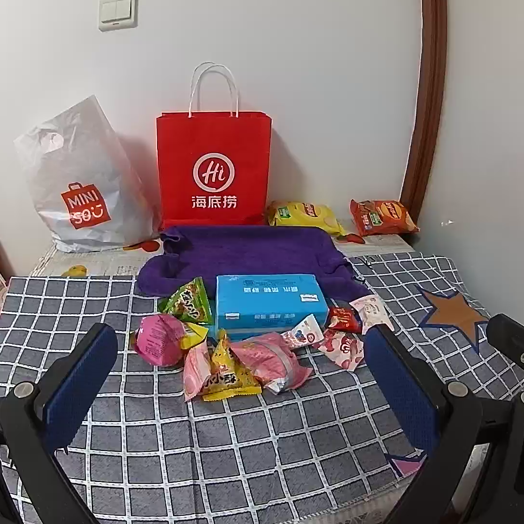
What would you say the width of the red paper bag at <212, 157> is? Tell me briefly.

8.7 inches wide.

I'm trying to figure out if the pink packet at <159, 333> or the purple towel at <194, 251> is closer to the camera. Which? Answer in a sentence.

The nearer one is the pink packet.

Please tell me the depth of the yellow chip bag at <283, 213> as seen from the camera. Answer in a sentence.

I'd say 26.9 inches.

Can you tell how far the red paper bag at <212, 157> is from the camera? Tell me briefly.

About 22.6 inches from the camera.

